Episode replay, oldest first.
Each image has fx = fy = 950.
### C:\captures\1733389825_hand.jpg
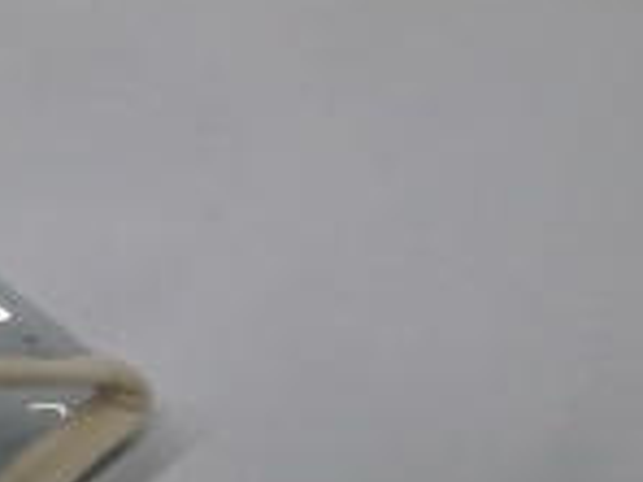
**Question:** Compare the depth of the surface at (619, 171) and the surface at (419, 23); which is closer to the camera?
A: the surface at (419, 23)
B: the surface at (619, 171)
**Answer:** B

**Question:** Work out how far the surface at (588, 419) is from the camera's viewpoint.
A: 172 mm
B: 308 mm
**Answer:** A

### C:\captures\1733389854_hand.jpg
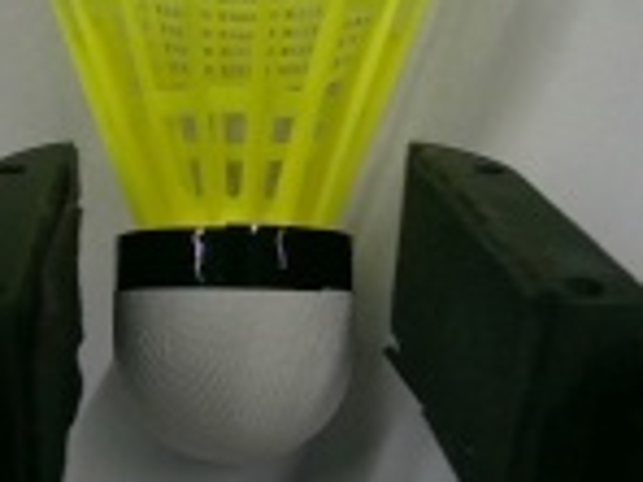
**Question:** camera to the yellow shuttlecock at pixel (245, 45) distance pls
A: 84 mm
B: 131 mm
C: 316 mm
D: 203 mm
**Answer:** A

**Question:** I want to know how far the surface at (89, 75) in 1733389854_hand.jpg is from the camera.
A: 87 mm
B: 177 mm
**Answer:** A

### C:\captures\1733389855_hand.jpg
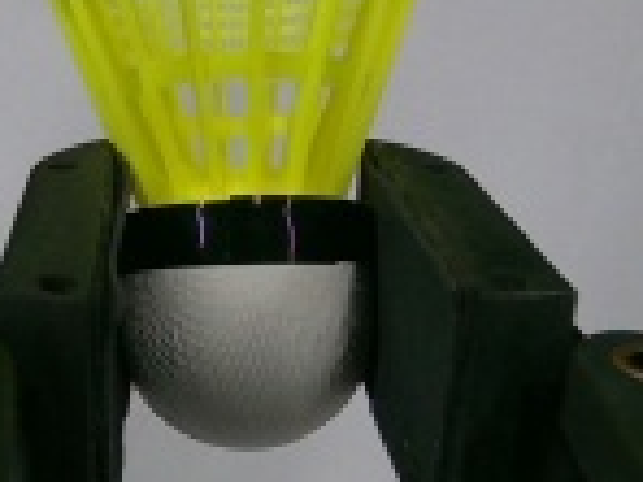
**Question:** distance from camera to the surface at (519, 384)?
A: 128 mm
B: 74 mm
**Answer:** B

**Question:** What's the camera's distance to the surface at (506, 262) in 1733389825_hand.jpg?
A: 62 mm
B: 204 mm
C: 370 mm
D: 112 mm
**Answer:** B

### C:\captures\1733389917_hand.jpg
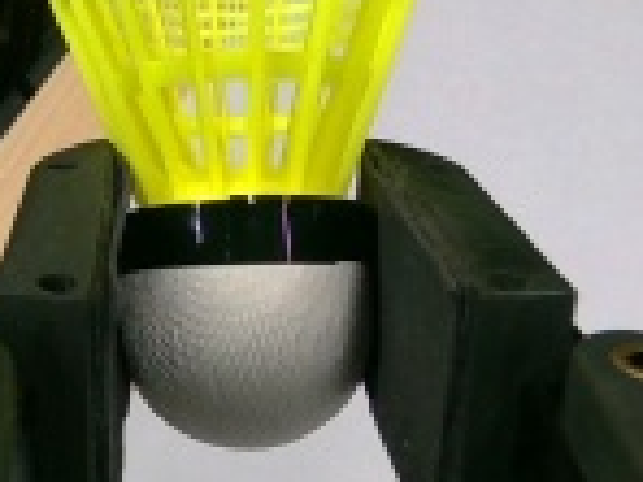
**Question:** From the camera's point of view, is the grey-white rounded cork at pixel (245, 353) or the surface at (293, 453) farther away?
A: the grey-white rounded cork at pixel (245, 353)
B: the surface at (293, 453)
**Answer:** B

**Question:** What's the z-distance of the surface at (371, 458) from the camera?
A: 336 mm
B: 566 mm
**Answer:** A

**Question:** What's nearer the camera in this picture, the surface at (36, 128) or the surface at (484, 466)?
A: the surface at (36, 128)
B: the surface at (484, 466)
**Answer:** B

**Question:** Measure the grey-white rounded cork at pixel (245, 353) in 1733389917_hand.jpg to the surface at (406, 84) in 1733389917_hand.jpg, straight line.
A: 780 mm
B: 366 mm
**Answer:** B

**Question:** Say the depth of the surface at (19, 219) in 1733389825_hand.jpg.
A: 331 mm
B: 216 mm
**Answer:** B

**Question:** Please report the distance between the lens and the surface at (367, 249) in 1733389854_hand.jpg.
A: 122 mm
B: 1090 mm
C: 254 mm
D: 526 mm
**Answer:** A

